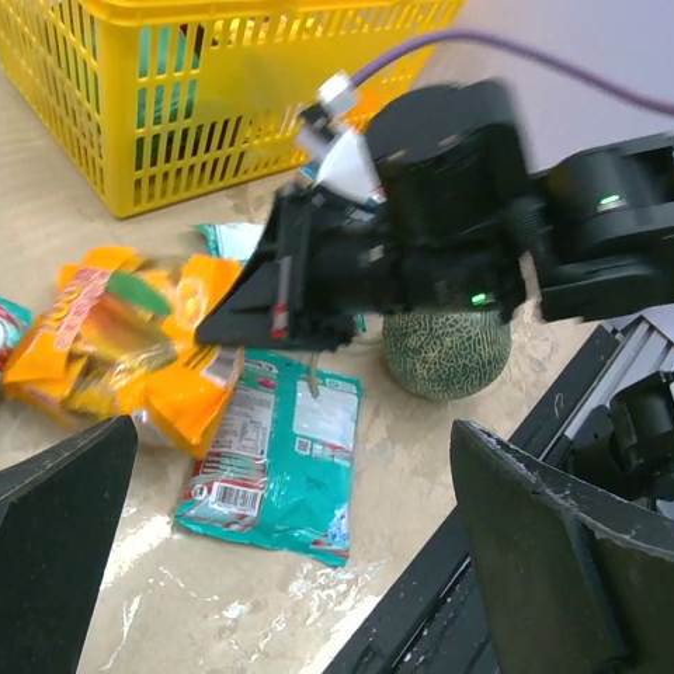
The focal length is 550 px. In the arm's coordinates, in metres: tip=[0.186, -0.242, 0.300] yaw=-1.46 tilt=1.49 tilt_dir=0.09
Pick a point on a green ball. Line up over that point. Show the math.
Green ball: pixel (444, 357)
Spot straight below the gripper: (180, 620)
Error right in the image ≈ 0.179 m
Error up in the image ≈ 0.192 m
Image right, in the arm's axes = (cos(yaw), sin(yaw)) = (cos(-1.46), sin(-1.46)) = (0.111, -0.994)
Image up, in the arm's axes = (-sin(yaw), cos(yaw)) = (0.994, 0.111)
Move = error right · image right + error up · image up = 0.179 · (0.111, -0.994) + 0.192 · (0.994, 0.111) = (0.211, -0.157) m
Target = tip + move = (0.186, -0.242) + (0.211, -0.157) = (0.397, -0.399) m
Distance to move = √(0.211² + (-0.157)²) = 0.263 m
Lined up to begin with (within 0.02 m)? 0.263 ≥ 0.02, so no
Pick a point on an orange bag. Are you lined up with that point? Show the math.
Orange bag: pixel (113, 351)
Spot straight below the gripper: (180, 620)
Error right in the image ≈ -0.075 m
Error up in the image ≈ 0.146 m
Image right, in the arm's axes = (cos(yaw), sin(yaw)) = (cos(-1.46), sin(-1.46)) = (0.111, -0.994)
Image up, in the arm's axes = (-sin(yaw), cos(yaw)) = (0.994, 0.111)
Move = error right · image right + error up · image up = -0.075 · (0.111, -0.994) + 0.146 · (0.994, 0.111) = (0.137, 0.091) m
Target = tip + move = (0.186, -0.242) + (0.137, 0.091) = (0.323, -0.151) m
Distance to move = √(0.137² + 0.091²) = 0.164 m
Lined up (within 0.02 m)? 0.164 ≥ 0.02, so no
